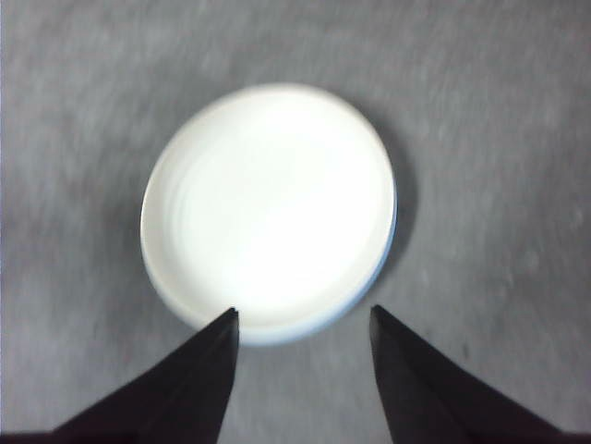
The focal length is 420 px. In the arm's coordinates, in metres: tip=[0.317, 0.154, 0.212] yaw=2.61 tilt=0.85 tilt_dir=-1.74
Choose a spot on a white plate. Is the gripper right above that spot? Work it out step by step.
White plate: pixel (269, 208)
Where the gripper would land: (400, 367)
Error right in the picture ≈ -0.094 m
Error up in the picture ≈ 0.123 m
Picture right, in the arm's axes = (cos(yaw), sin(yaw)) = (cos(2.61), sin(2.61)) = (-0.862, 0.507)
Picture up, in the arm's axes = (-sin(yaw), cos(yaw)) = (-0.507, -0.862)
Move = error right × picture right + error up × picture up = -0.094 × (-0.862, 0.507) + 0.123 × (-0.507, -0.862) = (0.019, -0.154) m
New position = tip + move = (0.317, 0.154) + (0.019, -0.154) = (0.336, 0.000) m
Distance to move = √(0.019² + (-0.154)²) = 0.155 m
Lined up (within 0.02 m)? 0.155 ≥ 0.02, so no
